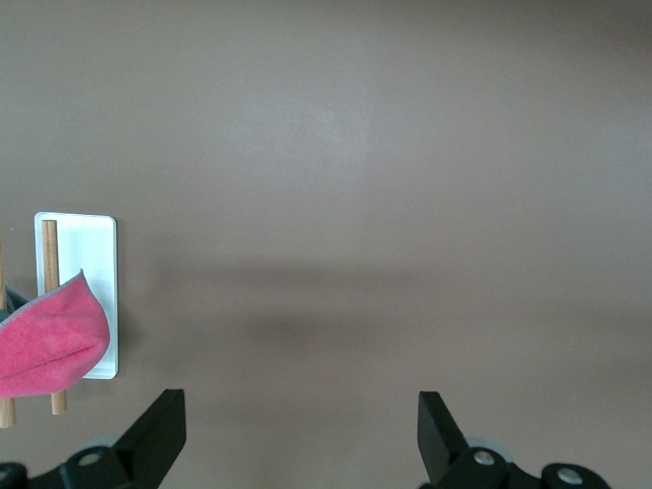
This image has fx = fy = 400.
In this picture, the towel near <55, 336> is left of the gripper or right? left
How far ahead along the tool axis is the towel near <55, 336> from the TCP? 27.2cm
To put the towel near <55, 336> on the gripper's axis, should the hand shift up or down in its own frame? down
